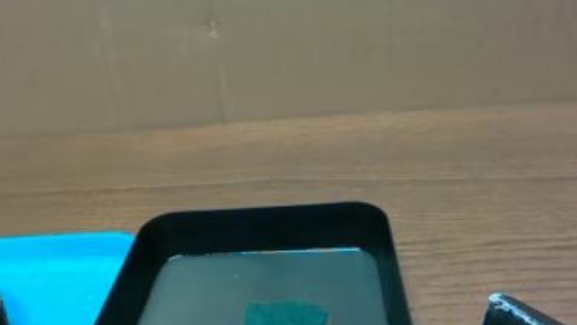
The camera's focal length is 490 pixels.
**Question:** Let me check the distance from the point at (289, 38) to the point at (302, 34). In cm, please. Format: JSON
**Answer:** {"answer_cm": 1.8}

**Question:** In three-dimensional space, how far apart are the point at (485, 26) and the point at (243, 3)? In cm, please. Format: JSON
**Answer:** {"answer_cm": 28.0}

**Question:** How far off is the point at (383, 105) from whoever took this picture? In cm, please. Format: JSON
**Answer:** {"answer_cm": 63.1}

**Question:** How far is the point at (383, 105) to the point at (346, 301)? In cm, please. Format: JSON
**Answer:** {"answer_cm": 33.7}

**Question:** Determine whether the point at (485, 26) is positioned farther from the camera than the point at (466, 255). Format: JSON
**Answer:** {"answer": true}

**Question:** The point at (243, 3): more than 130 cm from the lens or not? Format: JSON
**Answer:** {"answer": false}

